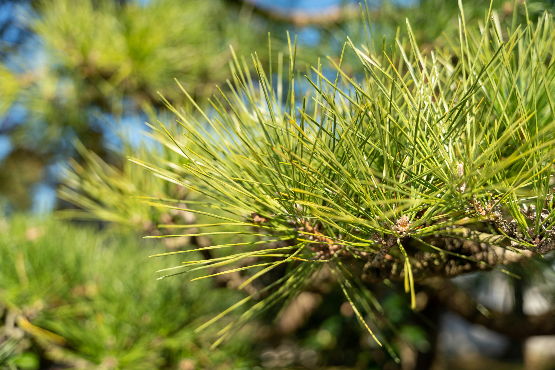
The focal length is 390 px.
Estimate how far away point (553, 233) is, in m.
0.144
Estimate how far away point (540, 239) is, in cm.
14.9
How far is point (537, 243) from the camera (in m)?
0.146
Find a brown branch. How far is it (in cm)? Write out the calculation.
Pixel: (448, 255)
Opposite edges: (363, 269), (553, 242)
Apparent size = sqrt((553 - 363)^2 + (269 - 242)^2) = 192 px
Real size: about 9.5 cm
Depth = focal length * real size / apparent size = 390 * 9.5 / 192 = 19.3 cm
